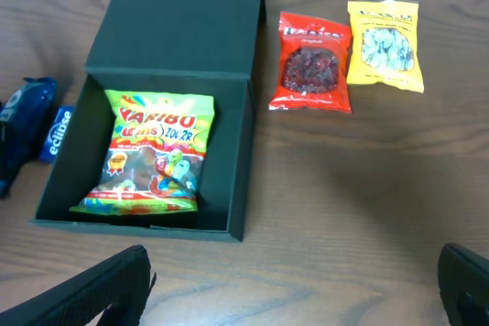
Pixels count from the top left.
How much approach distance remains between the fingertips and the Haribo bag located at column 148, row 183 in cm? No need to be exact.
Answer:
23 cm
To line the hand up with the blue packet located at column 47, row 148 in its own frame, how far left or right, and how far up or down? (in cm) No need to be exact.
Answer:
left by 31 cm; down by 7 cm
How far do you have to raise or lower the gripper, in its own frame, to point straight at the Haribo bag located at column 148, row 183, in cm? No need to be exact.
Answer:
down by 10 cm
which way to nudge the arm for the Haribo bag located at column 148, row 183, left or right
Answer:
left
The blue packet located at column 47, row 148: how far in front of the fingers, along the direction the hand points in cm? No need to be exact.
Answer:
28 cm
